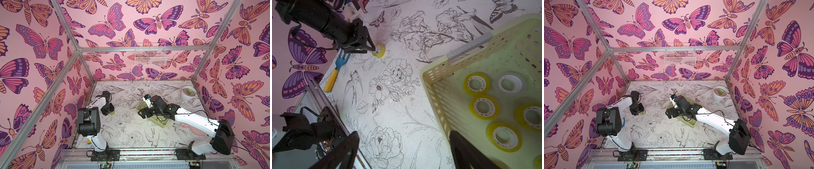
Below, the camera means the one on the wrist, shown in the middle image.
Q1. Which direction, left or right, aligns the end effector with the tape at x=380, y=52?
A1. Confirmed: left.

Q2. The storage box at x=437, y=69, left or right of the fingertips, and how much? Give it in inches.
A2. Approximately 2.8 inches to the right.

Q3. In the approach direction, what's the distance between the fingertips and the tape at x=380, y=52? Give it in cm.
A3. Roughly 29.8 centimetres ahead of the tips.

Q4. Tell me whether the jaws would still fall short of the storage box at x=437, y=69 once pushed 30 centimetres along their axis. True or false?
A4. False

